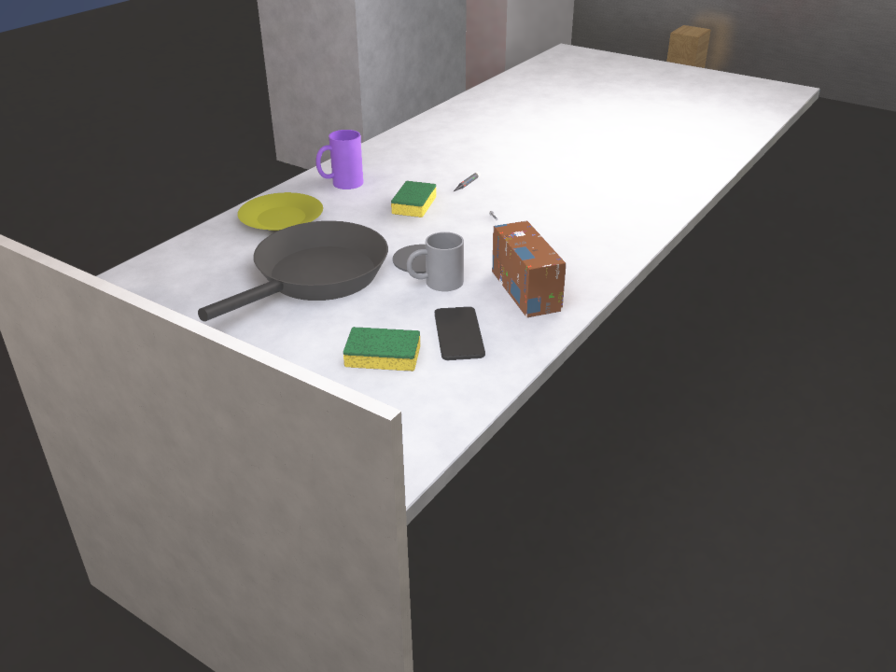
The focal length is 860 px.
lens-to-phone located at [459, 333] distance - 4.6 feet
depth of the sponge located at [413, 199] - 5.8 feet
distance camera to the surface at [210, 317] - 4.4 feet
est. distance the surface at [369, 362] to the surface at [714, 485] - 3.6 feet
distance camera to the surface at [343, 247] - 5.4 feet
nearer the camera, the surface at [83, 129] or the surface at [714, 485] - The surface at [714, 485]
